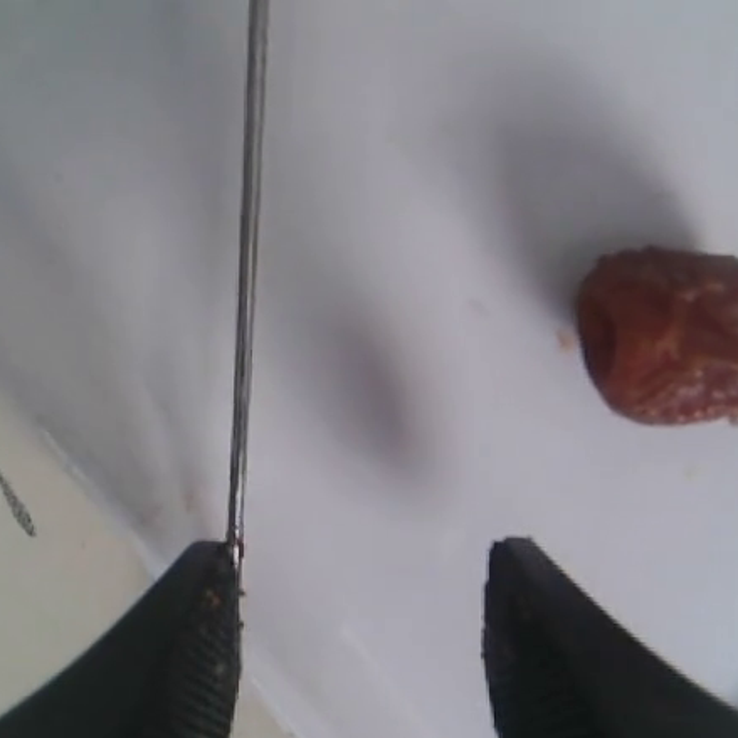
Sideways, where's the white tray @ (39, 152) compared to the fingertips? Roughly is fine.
2 inches to the left.

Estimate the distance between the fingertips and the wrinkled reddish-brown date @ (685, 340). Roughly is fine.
2 inches.

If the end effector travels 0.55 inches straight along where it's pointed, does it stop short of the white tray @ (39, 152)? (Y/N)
Y.

